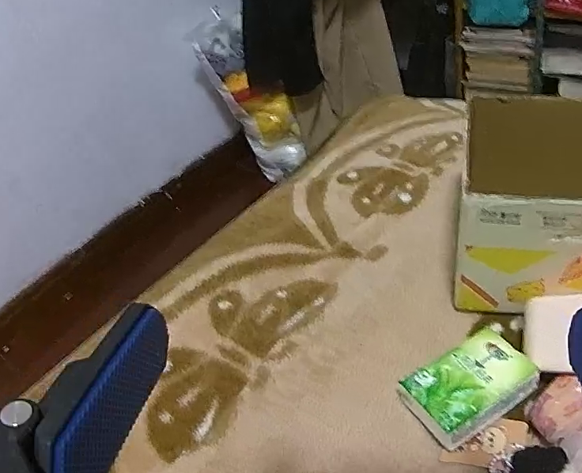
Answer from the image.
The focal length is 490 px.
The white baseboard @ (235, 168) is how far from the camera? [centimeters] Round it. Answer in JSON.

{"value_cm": null}

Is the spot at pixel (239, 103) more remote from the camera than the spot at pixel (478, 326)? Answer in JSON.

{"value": true}

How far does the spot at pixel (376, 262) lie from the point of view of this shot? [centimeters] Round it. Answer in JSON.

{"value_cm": 41}

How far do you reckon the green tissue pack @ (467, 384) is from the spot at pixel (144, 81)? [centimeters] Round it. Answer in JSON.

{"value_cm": 109}

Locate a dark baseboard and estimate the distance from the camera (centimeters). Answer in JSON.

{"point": [60, 285], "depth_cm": 110}

